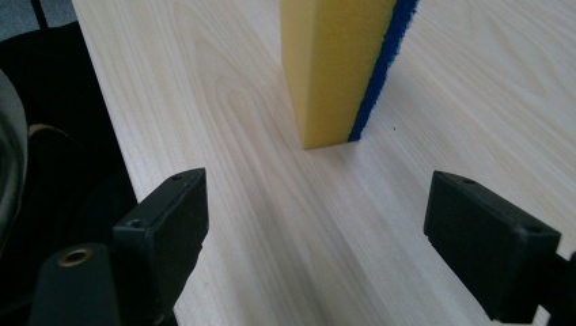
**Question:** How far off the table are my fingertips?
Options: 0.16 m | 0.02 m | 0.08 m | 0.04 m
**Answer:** 0.04 m

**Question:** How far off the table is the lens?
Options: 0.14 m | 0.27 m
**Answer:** 0.14 m

